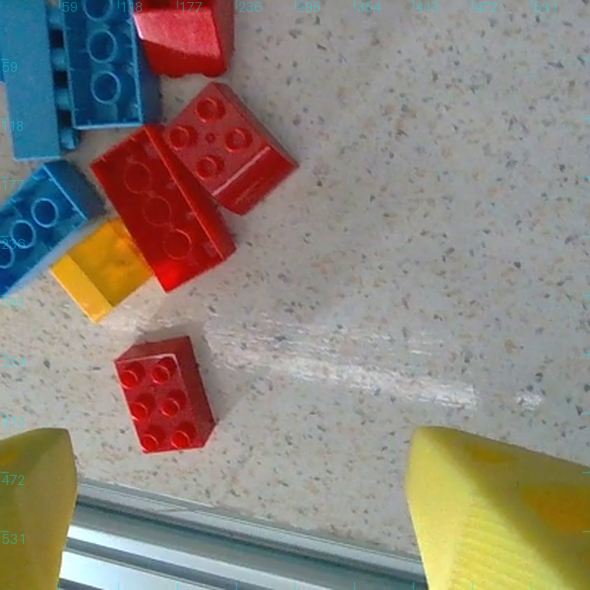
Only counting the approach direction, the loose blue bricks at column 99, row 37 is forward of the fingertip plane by 176 mm.
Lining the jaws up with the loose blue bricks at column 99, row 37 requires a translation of 55 mm to the left and 43 mm up.
